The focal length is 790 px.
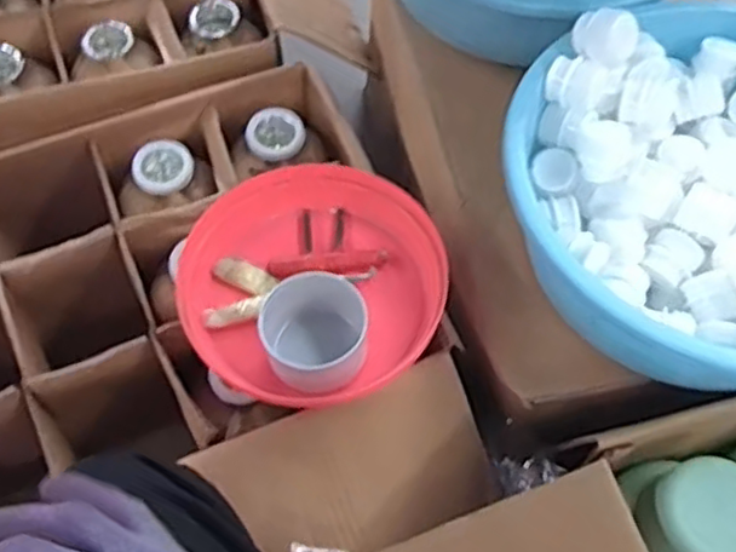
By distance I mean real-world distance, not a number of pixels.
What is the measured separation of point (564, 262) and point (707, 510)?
213 mm

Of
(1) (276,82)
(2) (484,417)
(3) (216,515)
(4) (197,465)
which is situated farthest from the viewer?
(1) (276,82)

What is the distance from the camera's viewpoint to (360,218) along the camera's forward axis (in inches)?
29.45

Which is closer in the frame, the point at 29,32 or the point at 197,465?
the point at 197,465

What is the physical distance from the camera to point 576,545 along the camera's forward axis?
22.13 inches

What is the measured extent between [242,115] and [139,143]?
0.359ft

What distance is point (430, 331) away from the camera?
0.662 meters

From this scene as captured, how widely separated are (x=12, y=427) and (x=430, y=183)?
44.6cm

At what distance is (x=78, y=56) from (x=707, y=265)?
686mm

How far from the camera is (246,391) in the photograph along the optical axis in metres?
0.661

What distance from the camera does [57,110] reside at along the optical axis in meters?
0.822

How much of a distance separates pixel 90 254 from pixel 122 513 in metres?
0.462

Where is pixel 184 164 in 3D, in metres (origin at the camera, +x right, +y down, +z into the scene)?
(-0.182, -0.111, 0.789)

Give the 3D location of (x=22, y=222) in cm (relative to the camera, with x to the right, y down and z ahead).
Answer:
(-36.4, -5.6, 83.4)

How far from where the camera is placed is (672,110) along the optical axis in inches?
27.59

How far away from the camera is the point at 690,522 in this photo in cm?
58.1

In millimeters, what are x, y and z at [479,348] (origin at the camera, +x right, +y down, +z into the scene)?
(101, 65, 713)

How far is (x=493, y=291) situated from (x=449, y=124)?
18.7cm

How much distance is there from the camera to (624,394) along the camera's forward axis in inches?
26.99

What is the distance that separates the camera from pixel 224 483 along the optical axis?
0.639m

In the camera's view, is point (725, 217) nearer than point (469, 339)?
Yes

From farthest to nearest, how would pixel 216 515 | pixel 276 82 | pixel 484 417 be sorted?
pixel 276 82
pixel 484 417
pixel 216 515

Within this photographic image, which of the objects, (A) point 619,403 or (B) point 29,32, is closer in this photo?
(A) point 619,403
